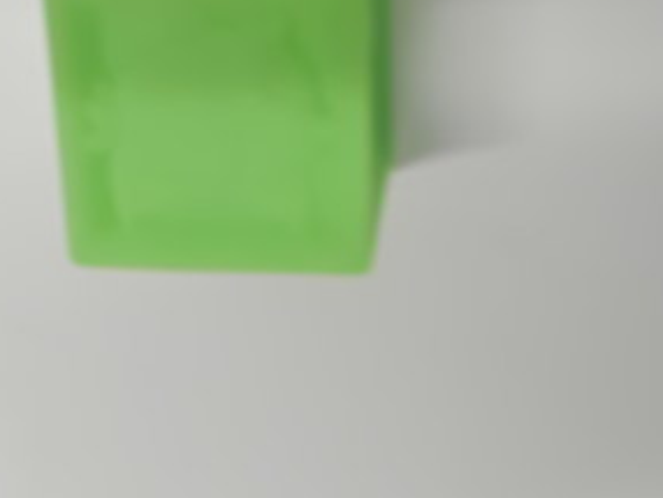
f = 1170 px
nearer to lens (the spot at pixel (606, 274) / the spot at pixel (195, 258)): The spot at pixel (195, 258).
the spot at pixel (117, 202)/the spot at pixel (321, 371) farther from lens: The spot at pixel (321, 371).
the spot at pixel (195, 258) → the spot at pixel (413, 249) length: 6.7cm.
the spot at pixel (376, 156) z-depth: 21.6cm.
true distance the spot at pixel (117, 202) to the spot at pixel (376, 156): 4.6cm.
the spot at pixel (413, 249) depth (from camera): 26.5cm.
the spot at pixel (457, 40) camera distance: 24.5cm.
